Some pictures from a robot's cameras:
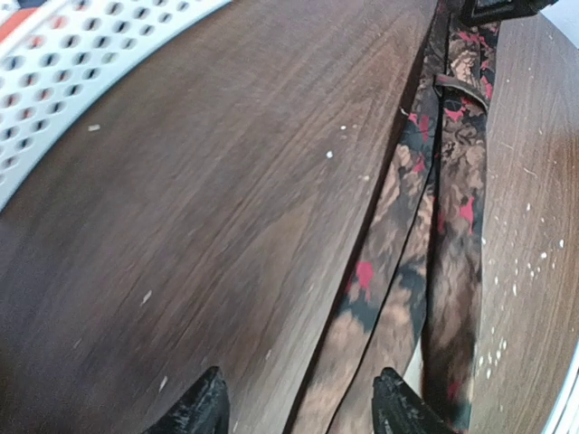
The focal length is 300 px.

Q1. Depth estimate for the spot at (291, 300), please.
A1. 6.2 in

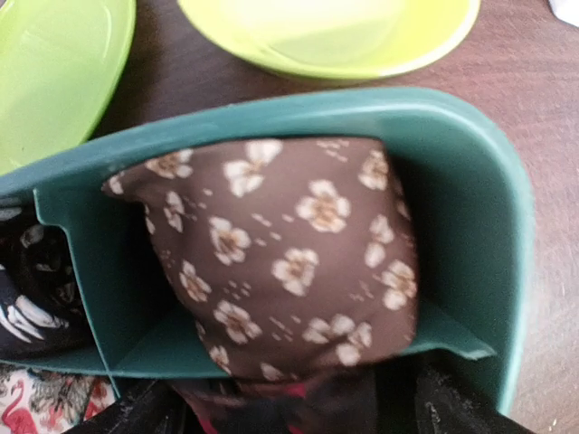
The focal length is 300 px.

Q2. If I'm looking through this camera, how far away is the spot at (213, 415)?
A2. 2.5 in

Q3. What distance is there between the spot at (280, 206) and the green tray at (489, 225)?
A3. 2.0 in

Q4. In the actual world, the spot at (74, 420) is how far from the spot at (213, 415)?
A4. 2.5 in

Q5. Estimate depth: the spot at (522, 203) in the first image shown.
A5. 7.6 in

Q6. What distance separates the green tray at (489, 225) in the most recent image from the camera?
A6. 2.6 in

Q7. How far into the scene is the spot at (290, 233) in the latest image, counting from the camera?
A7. 2.5 in

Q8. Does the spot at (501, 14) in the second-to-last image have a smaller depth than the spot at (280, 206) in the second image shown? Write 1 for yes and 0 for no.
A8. 0

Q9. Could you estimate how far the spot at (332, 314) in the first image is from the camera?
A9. 6.2 in

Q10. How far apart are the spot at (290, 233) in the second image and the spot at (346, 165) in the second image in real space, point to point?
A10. 0.7 in

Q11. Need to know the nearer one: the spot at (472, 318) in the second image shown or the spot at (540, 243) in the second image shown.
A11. the spot at (472, 318) in the second image shown

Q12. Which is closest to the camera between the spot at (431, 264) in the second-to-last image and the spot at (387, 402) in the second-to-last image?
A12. the spot at (387, 402) in the second-to-last image

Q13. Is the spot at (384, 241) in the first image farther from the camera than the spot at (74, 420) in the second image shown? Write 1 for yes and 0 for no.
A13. 1

